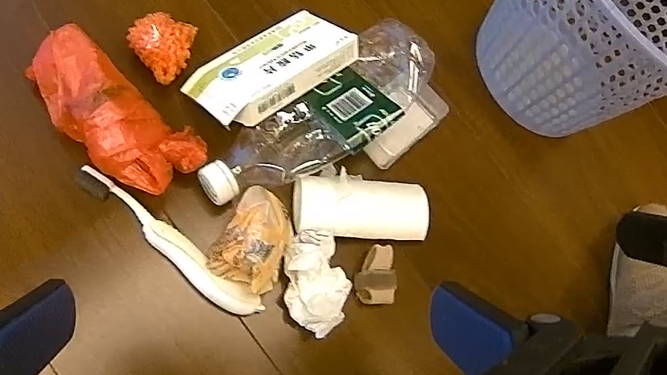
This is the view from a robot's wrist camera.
<question>Compared with 2cm, is the white paper roll narrower?</question>
<answer>no</answer>
<question>When the orange plastic bag at (92, 103) is moved to the white paper roll, does it go right or left in the photo?</question>
<answer>right</answer>
<question>Which vertical direction in the image is the orange plastic bag at (92, 103) from the white paper roll? Answer up or down.</question>
<answer>up</answer>
